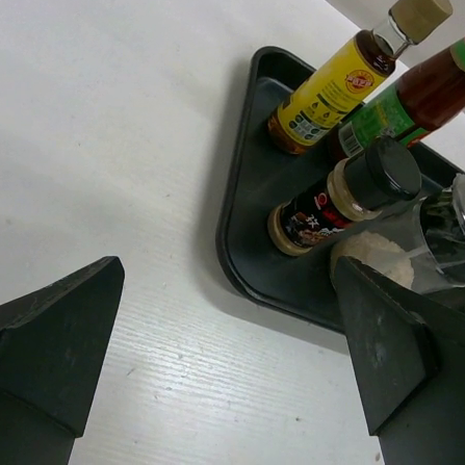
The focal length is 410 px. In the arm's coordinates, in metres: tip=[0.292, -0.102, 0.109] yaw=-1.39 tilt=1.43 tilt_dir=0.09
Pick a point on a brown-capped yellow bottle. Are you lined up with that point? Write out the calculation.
Brown-capped yellow bottle: pixel (364, 61)
Spot straight below the gripper: (132, 327)
Gap right in the image ≈ 0.096 m
Gap up in the image ≈ 0.164 m
Image right, in the arm's axes = (cos(yaw), sin(yaw)) = (cos(-1.39), sin(-1.39)) = (0.180, -0.984)
Image up, in the arm's axes = (-sin(yaw), cos(yaw)) = (0.984, 0.180)
Move = gap right · image right + gap up · image up = 0.096 · (0.180, -0.984) + 0.164 · (0.984, 0.180) = (0.179, -0.065) m
Goal = tip + move = (0.292, -0.102) + (0.179, -0.065) = (0.471, -0.167) m
Length of the move = √(0.179² + (-0.065)²) = 0.190 m
Lined up (within 0.02 m)? 0.190 ≥ 0.02, so no
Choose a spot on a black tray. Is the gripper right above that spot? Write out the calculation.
Black tray: pixel (292, 285)
Spot straight below the gripper: (132, 327)
Gap right in the image ≈ 0.111 m
Gap up in the image ≈ 0.046 m
Image right, in the arm's axes = (cos(yaw), sin(yaw)) = (cos(-1.39), sin(-1.39)) = (0.180, -0.984)
Image up, in the arm's axes = (-sin(yaw), cos(yaw)) = (0.984, 0.180)
Move = gap right · image right + gap up · image up = 0.111 · (0.180, -0.984) + 0.046 · (0.984, 0.180) = (0.065, -0.101) m
Goal = tip + move = (0.292, -0.102) + (0.065, -0.101) = (0.357, -0.203) m
Length of the move = √(0.065² + (-0.101)²) = 0.120 m
Lined up (within 0.02 m)? 0.120 ≥ 0.02, so no
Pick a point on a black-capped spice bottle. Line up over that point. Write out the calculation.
Black-capped spice bottle: pixel (366, 183)
Spot straight below the gripper: (132, 327)
Gap right in the image ≈ 0.090 m
Gap up in the image ≈ 0.072 m
Image right, in the arm's axes = (cos(yaw), sin(yaw)) = (cos(-1.39), sin(-1.39)) = (0.180, -0.984)
Image up, in the arm's axes = (-sin(yaw), cos(yaw)) = (0.984, 0.180)
Move = gap right · image right + gap up · image up = 0.090 · (0.180, -0.984) + 0.072 · (0.984, 0.180) = (0.087, -0.076) m
Goal = tip + move = (0.292, -0.102) + (0.087, -0.076) = (0.379, -0.178) m
Length of the move = √(0.087² + (-0.076)²) = 0.116 m
Lined up to begin with (within 0.02 m)? 0.116 ≥ 0.02, so no
